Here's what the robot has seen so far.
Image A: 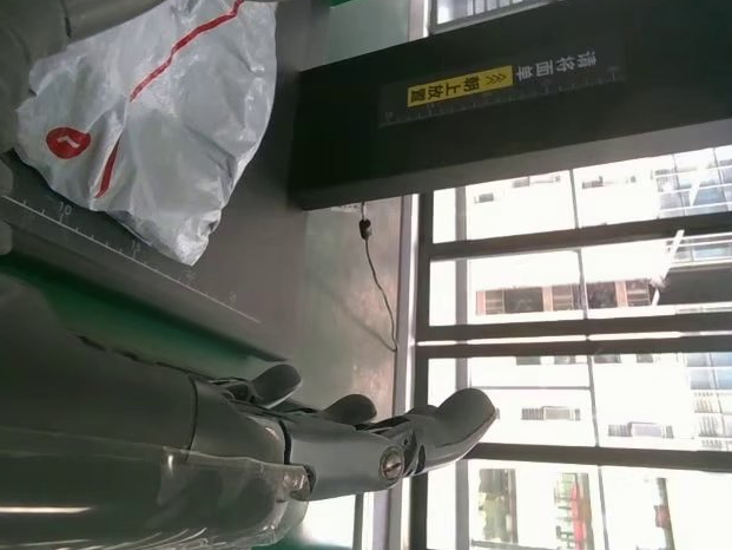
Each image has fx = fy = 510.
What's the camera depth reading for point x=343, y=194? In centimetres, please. 46.8 cm
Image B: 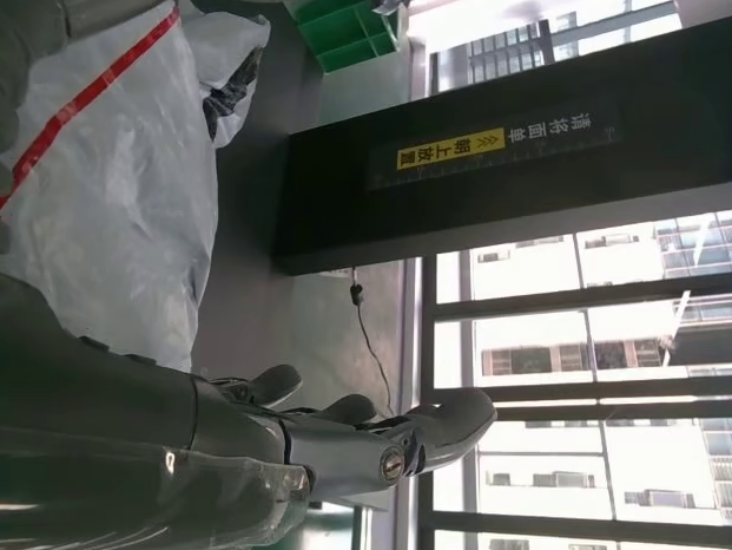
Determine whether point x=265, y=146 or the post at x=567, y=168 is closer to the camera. the post at x=567, y=168
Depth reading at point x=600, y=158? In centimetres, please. 39.4 cm
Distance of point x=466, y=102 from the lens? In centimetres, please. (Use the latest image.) 45.6 cm
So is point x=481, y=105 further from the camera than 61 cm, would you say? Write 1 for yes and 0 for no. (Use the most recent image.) 0
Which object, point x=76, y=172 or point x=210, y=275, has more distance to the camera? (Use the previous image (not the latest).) point x=210, y=275
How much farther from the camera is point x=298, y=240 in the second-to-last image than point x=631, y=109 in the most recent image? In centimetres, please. 8.1 cm
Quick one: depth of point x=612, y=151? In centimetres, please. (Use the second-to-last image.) 41.2 cm
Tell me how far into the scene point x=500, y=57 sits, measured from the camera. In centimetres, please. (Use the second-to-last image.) 45.2 cm
